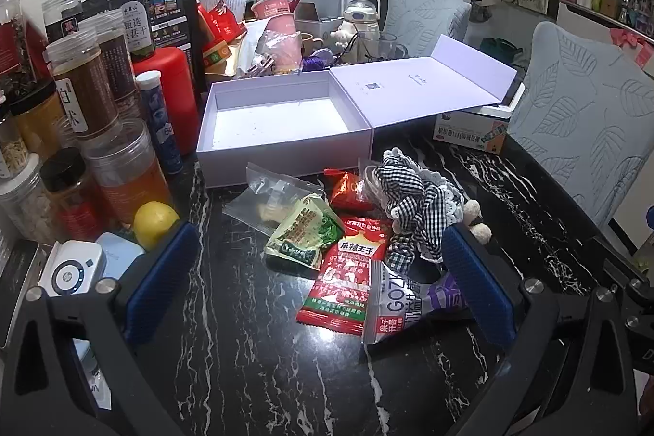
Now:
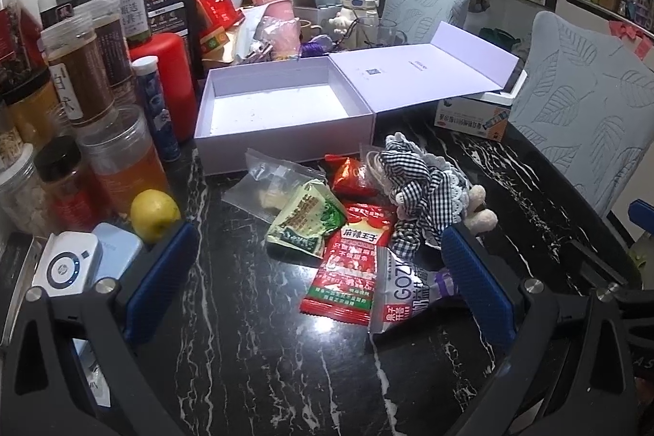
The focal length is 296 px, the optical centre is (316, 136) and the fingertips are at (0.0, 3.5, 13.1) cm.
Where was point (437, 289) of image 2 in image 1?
[429, 302]
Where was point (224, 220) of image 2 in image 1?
[225, 232]
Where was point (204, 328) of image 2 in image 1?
[204, 336]
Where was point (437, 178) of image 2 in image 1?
[432, 193]
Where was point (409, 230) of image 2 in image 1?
[404, 243]
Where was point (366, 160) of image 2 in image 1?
[364, 174]
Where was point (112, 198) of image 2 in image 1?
[116, 209]
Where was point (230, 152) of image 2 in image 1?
[231, 166]
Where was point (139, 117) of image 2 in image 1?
[143, 131]
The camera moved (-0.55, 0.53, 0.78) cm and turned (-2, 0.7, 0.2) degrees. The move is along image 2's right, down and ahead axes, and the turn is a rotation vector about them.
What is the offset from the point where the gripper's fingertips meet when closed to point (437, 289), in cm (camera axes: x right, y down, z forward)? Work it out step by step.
Match in image 1: (429, 302)
Lens distortion: large, but it mostly cancels out here
With the camera's turn undone = (429, 302) rotated by (2, -0.7, -0.2) degrees = (423, 288)
Parallax in x = 423 - 437 = -14 px
Pixels from centre = 423 - 316 = 107 px
Depth = (focal length * move right - pixels from centre * move ahead) / parallax = (296 * (-0.55) - 107 * 0.78) / (-14) = (-162.8 - 83.46) / (-14) = -246.26 / (-14) = 17.6 cm
Right of the camera ≈ 8.6 cm
Down from the camera ≈ 10.9 cm
Offset = (right, down, depth) - fingertips = (8.6, 10.9, 17.6) - (0.0, 3.5, 13.1) = (8.6, 7.4, 4.5) cm
Between the fingers? no
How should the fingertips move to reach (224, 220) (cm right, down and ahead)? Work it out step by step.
Match in image 1: (225, 232)
Lens distortion: small
With the camera's turn undone = (225, 232) rotated by (2, -0.7, -0.2) degrees = (222, 221)
Parallax in x = 222 - 224 = -2 px, too small to triangulate
Depth by eye ≈ 29.8 cm
Right of the camera ≈ -9.8 cm
Down from the camera ≈ 9.1 cm
Offset = (right, down, depth) - fingertips = (-9.8, 9.1, 29.8) - (0.0, 3.5, 13.1) = (-9.8, 5.6, 16.7) cm
Between the fingers? no
